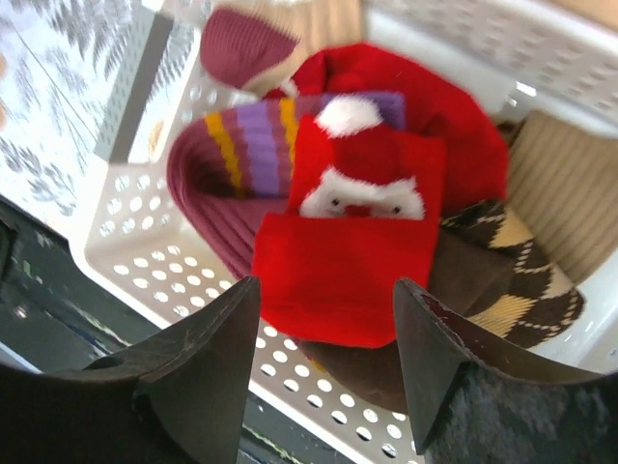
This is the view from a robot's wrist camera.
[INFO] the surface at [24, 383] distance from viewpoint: 4.1 cm
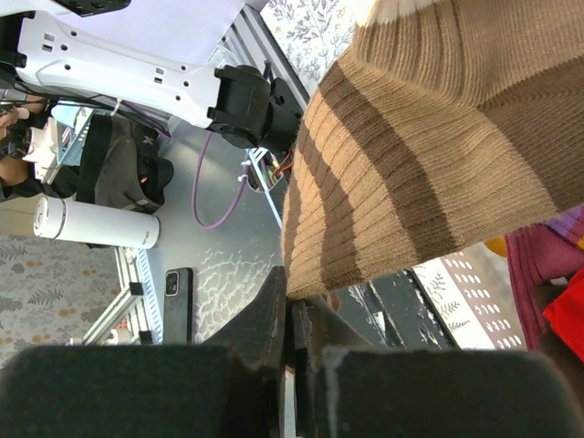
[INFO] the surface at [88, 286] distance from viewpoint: 217.1 cm
